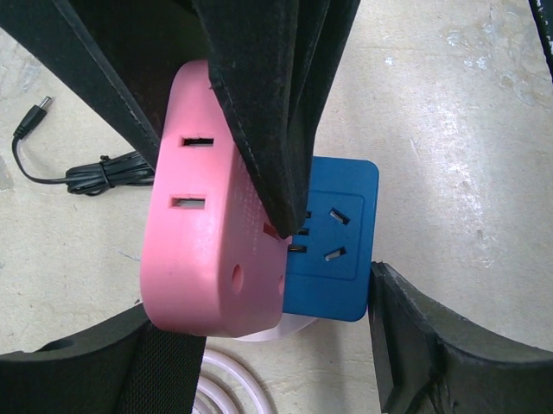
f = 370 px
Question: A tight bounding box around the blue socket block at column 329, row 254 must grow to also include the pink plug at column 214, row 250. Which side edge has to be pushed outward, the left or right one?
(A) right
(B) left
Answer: (B)

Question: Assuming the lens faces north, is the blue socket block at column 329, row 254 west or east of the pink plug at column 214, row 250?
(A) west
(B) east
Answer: (B)

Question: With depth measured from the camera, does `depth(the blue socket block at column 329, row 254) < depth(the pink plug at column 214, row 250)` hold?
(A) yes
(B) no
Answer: (B)

